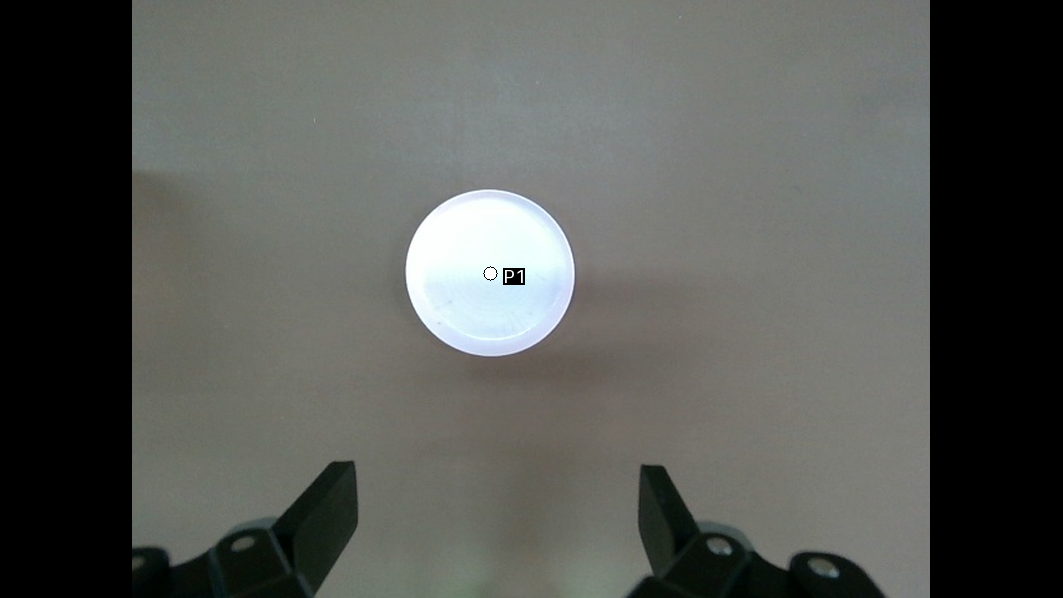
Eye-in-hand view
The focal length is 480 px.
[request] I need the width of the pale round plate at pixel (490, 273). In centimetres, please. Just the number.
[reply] 18.5
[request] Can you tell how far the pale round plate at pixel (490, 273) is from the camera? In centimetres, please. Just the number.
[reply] 54.1
